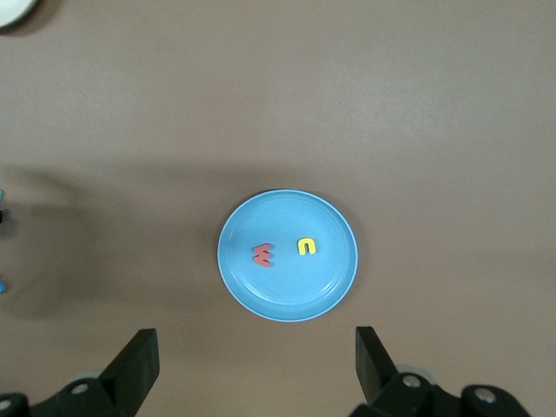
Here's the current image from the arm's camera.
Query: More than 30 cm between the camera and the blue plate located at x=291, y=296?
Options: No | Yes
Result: Yes
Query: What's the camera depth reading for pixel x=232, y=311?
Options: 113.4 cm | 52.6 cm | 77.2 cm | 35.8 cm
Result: 52.6 cm
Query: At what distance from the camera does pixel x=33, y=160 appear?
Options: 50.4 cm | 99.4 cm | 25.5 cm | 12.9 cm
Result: 50.4 cm
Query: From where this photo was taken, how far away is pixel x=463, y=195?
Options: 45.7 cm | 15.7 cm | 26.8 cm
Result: 45.7 cm
